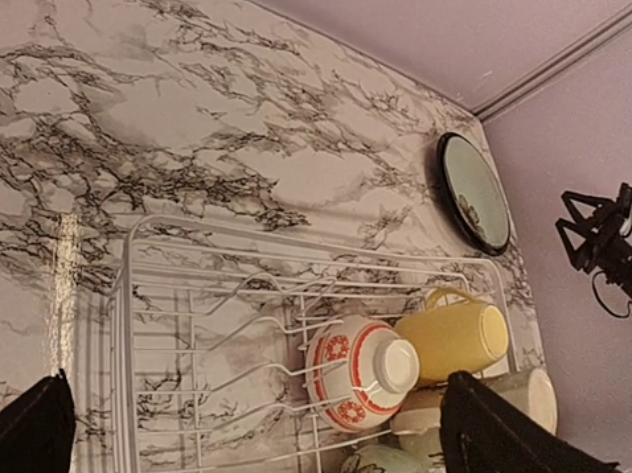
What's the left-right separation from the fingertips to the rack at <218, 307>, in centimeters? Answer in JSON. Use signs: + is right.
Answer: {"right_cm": -3.0}
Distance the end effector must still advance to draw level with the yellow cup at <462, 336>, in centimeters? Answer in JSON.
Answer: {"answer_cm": 20.2}
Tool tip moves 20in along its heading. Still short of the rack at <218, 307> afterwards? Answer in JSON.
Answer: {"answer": false}
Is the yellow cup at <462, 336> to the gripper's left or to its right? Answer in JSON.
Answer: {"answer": "right"}
